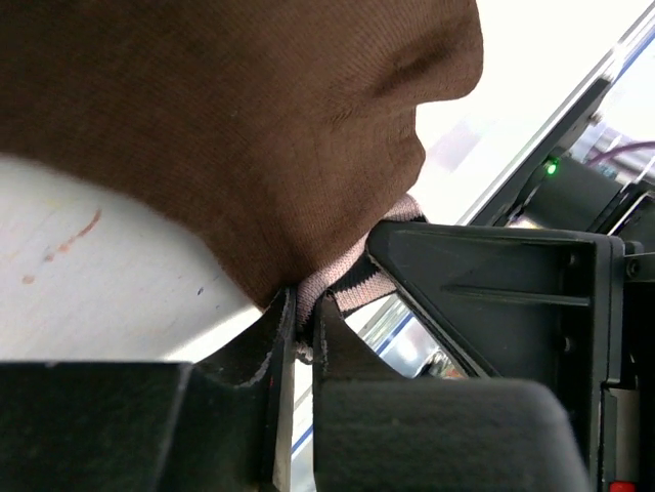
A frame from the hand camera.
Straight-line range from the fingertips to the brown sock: 0.075 m.
